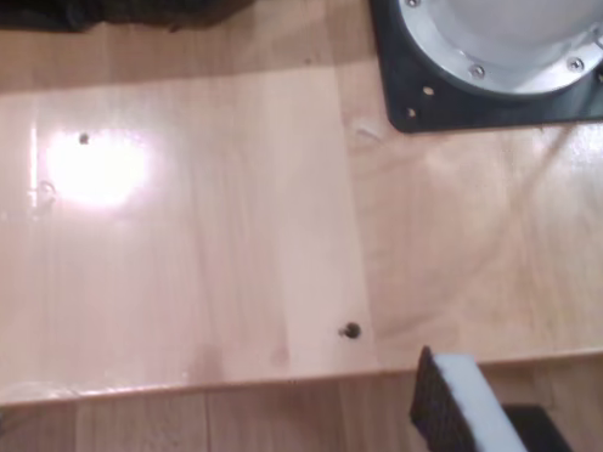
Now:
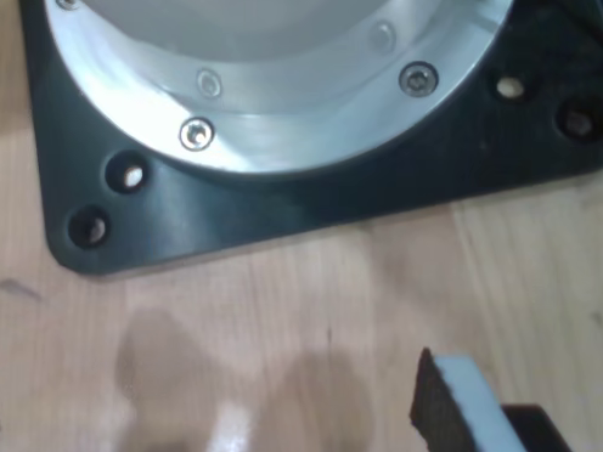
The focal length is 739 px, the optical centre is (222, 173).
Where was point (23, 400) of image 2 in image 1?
[372, 184]
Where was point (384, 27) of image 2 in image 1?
[568, 43]
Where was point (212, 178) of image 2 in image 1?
[471, 95]
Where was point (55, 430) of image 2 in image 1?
[390, 199]
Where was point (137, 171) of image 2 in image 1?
[430, 89]
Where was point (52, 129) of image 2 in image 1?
[390, 62]
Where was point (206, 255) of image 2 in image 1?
[464, 131]
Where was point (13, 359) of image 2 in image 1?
[366, 166]
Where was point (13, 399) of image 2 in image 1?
[367, 183]
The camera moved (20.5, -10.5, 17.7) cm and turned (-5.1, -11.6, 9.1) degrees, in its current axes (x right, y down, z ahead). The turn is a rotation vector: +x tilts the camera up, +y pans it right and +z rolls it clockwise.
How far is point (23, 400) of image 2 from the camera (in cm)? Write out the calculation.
In image 1: (372, 184)
Lens distortion: small
Without the rotation = (372, 184) rotated by (5.1, 11.6, -9.1) degrees = (532, 79)
Shift in x = 532 − 23 = 509 px
Pixels from centre = 532 − 222 = 310 px
Depth = (focal length × move right − pixels from centre × move ahead) / shift = (739 × 20.5 − 310 × 17.7) / 509 = (15149.5 − 5487) / 509 = 9662.5 / 509 = 19.0 cm
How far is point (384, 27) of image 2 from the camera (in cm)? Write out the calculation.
In image 1: (568, 43)
Lens distortion: small
Without the rotation = (568, 43) rotated by (5.1, 11.6, -9.1) degrees = (748, -122)
Shift in x = 748 − 384 = 364 px
Pixels from centre = 748 − 222 = 526 px
Depth = (focal length × move right − pixels from centre × move ahead) / shift = (739 × 20.5 − 526 × 17.7) / 364 = (15149.5 − 9310.2) / 364 = 5839.3 / 364 = 16.0 cm
